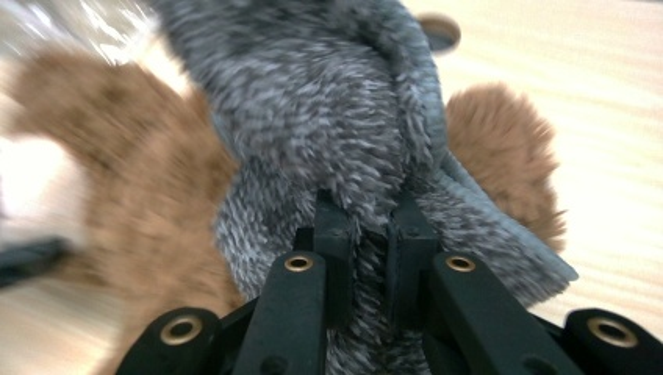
<question>Which is closest to the camera between point (257,80) and point (61,314)?
(1) point (61,314) (2) point (257,80)</question>
<answer>2</answer>
<question>Which is closest to the camera between point (419,305) and point (557,72)?
(1) point (557,72) (2) point (419,305)</question>
<answer>2</answer>
<question>Which is closest to the camera between point (559,172) and point (91,16)?
(1) point (559,172) (2) point (91,16)</question>
<answer>1</answer>
<question>the depth at point (382,280)?
(1) 5.6 cm (2) 8.7 cm</question>
<answer>2</answer>
<question>How much distance lies between point (559,172) and point (61,314), point to point?
(1) 35.4 cm (2) 23.4 cm (3) 15.4 cm (4) 10.2 cm</question>
<answer>1</answer>
